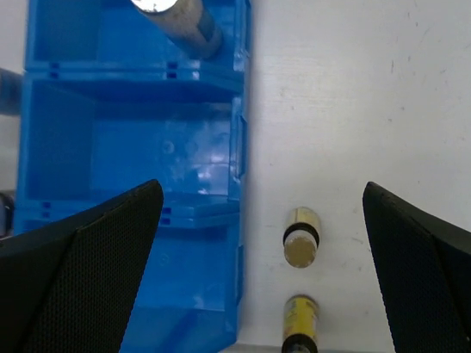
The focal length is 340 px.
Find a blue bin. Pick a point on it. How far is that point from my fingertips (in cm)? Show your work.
Where the fingertips would meet: pixel (261, 189), depth ≈ 14.9 cm
Blue bin: pixel (123, 111), depth ≈ 47.2 cm
Forward = object depth − fingertip depth = 47.2 − 14.9 = 32.3 cm
Right of the fingertips ≈ -20.8 cm
Down from the fingertips ≈ -7.3 cm
Distance = √(forward² + right² + down²) = √(32.3² + (-20.8)² + (-7.3)²) = 39.1 cm
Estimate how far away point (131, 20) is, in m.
0.48
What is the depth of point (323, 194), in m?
0.44
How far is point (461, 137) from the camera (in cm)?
42.8
